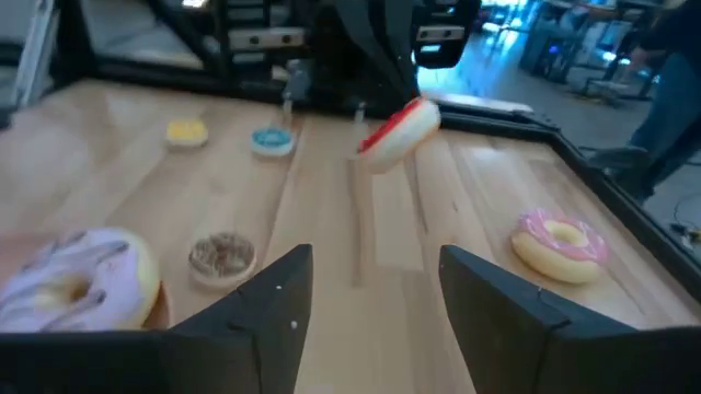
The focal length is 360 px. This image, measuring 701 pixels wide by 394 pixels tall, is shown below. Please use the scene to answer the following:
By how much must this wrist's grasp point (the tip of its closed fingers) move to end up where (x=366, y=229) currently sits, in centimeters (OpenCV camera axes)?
(0.6, 0.9, 23.0)

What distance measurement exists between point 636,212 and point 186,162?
1.648 ft

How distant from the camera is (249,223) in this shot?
1.054 ft

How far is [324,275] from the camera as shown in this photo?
28.5 cm

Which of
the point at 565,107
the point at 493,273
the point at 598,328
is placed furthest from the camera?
the point at 565,107

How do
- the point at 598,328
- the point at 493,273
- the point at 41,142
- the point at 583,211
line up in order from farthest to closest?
the point at 583,211
the point at 41,142
the point at 493,273
the point at 598,328

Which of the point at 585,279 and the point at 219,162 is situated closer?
the point at 585,279

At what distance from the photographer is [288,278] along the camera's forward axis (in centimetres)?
8.0

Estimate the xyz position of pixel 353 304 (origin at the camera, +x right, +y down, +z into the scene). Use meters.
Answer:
(0.003, 0.078, 0.266)

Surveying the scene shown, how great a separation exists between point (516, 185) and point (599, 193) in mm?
109

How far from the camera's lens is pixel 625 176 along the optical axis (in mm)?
492

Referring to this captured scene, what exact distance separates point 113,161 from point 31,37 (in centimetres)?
23.5

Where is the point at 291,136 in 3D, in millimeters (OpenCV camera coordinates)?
(-75, -83, 468)

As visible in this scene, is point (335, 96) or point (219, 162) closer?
point (219, 162)

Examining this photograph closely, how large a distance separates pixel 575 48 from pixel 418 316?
425.1 centimetres

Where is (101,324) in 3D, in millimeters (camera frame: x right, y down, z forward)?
(-126, 63, 180)

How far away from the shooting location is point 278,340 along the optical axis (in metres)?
0.069

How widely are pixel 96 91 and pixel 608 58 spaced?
14.095 feet

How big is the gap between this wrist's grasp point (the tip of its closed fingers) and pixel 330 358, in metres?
0.148

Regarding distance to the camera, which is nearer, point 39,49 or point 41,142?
point 41,142

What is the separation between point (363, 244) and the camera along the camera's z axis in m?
0.320

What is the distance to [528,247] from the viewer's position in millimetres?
322

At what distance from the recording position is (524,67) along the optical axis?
4.008 meters

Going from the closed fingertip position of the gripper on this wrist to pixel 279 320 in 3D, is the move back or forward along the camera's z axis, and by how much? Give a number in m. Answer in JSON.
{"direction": "back", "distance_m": 0.040}

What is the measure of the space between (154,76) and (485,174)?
494mm

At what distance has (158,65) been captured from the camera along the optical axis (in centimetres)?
55.6

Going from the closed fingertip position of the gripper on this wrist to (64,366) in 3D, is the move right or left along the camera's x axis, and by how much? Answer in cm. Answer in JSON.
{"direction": "left", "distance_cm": 3.9}
